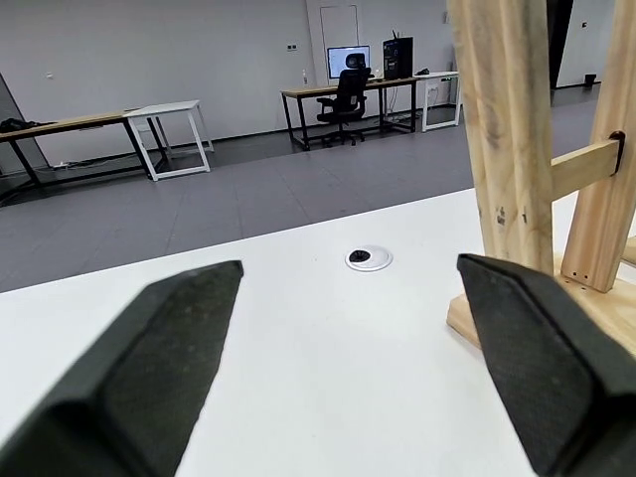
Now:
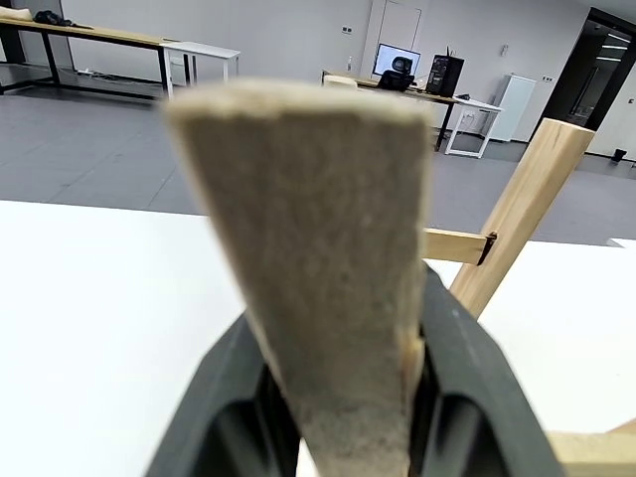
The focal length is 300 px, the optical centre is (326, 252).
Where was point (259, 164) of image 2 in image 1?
moved
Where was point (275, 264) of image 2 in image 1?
moved
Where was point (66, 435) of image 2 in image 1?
out of view
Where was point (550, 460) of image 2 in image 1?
out of view
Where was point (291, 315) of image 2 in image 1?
moved
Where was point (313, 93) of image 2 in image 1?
moved
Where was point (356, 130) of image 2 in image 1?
moved
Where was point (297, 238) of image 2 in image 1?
moved
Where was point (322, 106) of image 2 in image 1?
moved
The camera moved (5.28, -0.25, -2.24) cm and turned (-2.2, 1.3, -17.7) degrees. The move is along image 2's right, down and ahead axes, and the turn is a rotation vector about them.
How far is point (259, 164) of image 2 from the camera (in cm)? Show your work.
Same point in image 1: it moved, so can't triangulate
Estimated depth ≈ 3.9 cm
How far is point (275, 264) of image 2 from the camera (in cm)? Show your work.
Same point in image 1: it moved, so can't triangulate
Estimated depth ≈ 4.7 cm
